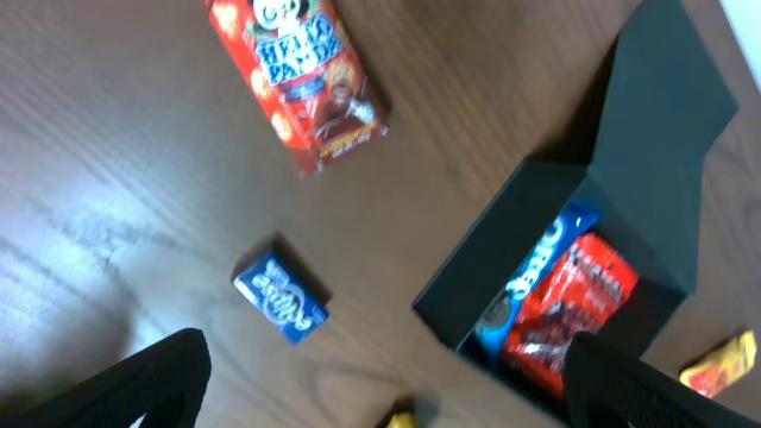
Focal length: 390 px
As the picture shows it, must the panda packet be moved right or left so that it lines up with the unmoving gripper?
Right.

Tell me: does a rightward step of the gripper take it toward the blue wrapper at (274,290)? Yes or no?
No.

Tell me whether the panda packet needs to go down or up in the image to reach the blue wrapper.
Down.

